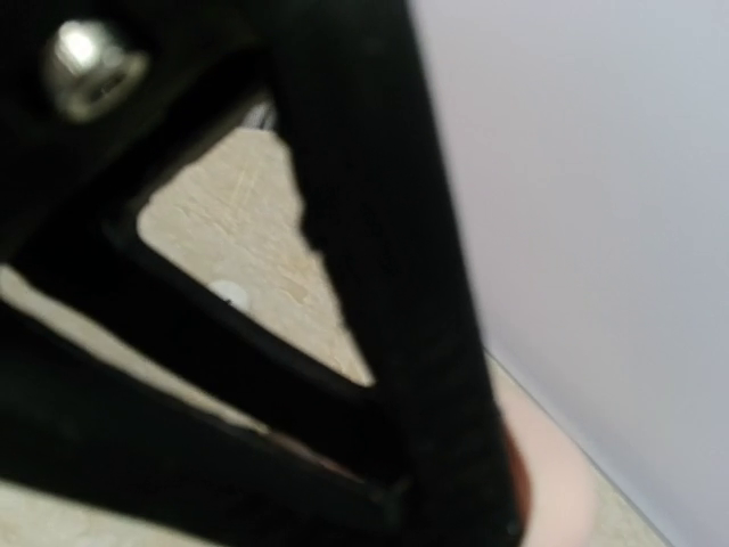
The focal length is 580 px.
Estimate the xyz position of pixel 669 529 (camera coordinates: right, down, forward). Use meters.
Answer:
(0.337, 0.277, 0.555)

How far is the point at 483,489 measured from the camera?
0.192 ft

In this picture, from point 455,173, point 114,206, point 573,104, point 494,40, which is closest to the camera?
point 114,206

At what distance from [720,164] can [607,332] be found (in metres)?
0.211

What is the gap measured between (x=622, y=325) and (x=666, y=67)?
27.3 cm

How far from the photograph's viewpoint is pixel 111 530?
1.017ft

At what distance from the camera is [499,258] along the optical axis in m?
0.686

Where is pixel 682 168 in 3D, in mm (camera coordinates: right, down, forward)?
(326, -106, 533)

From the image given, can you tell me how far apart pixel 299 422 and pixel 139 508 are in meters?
0.038

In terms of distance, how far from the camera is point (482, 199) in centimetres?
69.4

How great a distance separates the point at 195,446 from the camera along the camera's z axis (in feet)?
0.175

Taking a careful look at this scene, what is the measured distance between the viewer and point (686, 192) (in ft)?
1.750

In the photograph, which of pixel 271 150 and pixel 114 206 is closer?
pixel 114 206

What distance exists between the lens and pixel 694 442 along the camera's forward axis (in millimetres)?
542

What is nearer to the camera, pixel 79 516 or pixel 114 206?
pixel 114 206

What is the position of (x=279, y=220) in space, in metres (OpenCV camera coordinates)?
(-0.093, -0.063, 0.678)

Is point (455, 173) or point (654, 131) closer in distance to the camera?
point (654, 131)

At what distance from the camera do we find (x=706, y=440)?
0.533 metres

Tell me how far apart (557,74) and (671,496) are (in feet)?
1.577

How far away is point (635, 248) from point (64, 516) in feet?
1.842

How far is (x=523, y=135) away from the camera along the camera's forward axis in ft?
2.132

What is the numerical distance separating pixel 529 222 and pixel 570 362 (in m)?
0.167

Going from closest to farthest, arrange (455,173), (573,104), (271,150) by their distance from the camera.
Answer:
1. (573,104)
2. (455,173)
3. (271,150)
